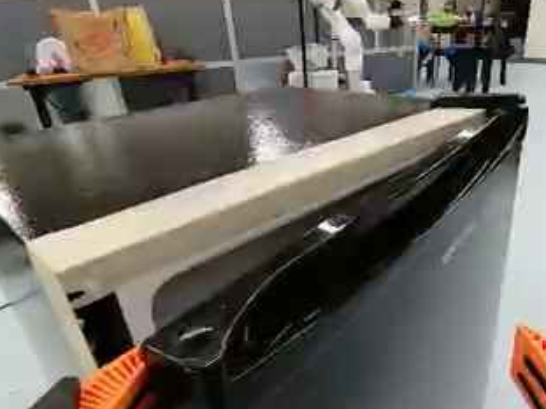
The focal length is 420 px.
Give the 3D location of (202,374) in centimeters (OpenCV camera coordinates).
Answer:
(-2.5, 6.3, 15.5)

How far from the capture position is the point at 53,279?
0.21m

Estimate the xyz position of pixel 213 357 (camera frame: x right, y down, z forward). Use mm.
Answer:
(-22, 57, 158)

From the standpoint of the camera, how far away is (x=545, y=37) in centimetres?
699.3

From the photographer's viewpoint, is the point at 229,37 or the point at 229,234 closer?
the point at 229,234

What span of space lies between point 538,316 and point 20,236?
1443 mm

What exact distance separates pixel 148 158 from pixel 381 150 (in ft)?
0.60

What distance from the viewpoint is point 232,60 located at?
3326 millimetres

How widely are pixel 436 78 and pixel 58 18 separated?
4.84 meters

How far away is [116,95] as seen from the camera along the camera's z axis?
320.2 centimetres

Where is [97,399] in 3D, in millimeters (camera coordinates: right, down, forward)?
(-55, 62, 139)

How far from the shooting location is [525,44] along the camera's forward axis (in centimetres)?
741.6

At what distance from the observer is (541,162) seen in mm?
2577

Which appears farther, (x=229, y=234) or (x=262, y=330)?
(x=229, y=234)

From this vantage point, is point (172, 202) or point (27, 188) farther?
point (27, 188)

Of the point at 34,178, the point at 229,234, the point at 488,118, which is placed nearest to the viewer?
the point at 229,234

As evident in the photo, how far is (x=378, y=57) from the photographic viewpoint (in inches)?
149.15

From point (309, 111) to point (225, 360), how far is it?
364 mm

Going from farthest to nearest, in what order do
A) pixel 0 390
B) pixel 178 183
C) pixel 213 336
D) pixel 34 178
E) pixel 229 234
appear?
pixel 0 390 → pixel 34 178 → pixel 178 183 → pixel 229 234 → pixel 213 336

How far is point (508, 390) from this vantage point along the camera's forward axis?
986 mm

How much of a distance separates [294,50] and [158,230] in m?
2.83

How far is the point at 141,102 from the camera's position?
3241 mm

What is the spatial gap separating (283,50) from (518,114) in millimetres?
3226
